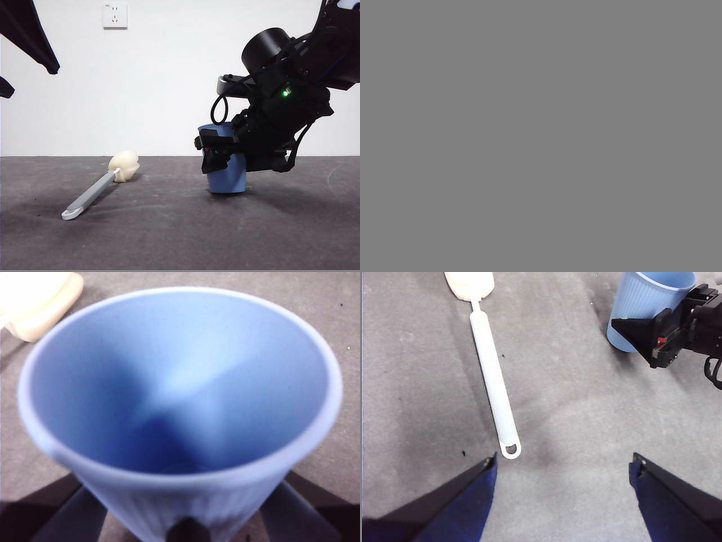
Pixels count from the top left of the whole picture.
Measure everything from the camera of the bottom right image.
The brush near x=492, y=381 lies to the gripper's left.
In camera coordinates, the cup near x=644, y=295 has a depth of 12 inches.
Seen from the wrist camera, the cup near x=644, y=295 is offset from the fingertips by 3 inches to the right.
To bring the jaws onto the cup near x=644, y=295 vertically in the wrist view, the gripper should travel 3 inches up.
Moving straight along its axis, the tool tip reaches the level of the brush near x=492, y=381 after 6 inches.
